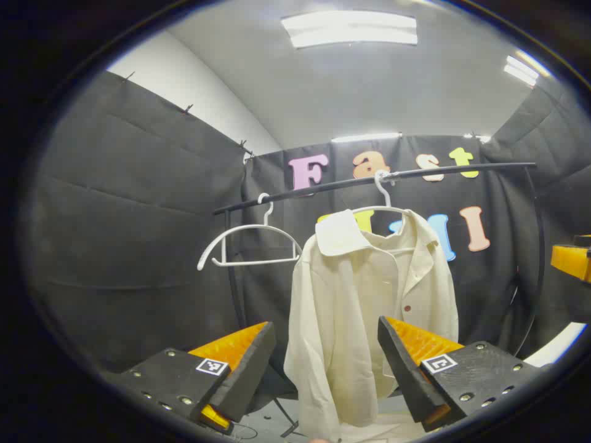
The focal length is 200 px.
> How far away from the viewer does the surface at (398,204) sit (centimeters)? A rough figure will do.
99
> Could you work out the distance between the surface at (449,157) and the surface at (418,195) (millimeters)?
397
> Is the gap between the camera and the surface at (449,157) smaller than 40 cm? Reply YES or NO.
NO
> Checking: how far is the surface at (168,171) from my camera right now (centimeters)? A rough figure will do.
84
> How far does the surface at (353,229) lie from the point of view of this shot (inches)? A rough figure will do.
12
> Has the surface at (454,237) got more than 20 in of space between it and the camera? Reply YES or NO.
YES
